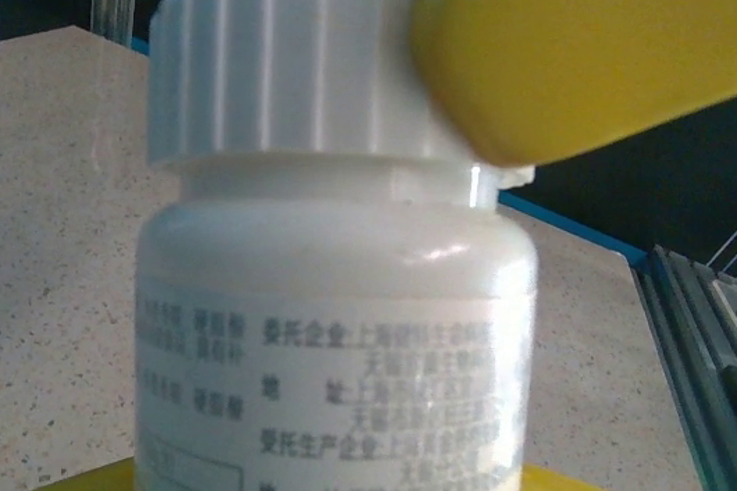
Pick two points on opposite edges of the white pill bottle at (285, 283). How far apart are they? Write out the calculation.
True size ≈ 4.2 cm
Endpoints: (135, 282), (536, 286)
Size in pixels = √((536 - 135)² + (286 - 282)²) = 401 px
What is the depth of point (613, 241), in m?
0.639
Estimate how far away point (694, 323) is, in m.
0.512
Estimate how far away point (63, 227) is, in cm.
36.4
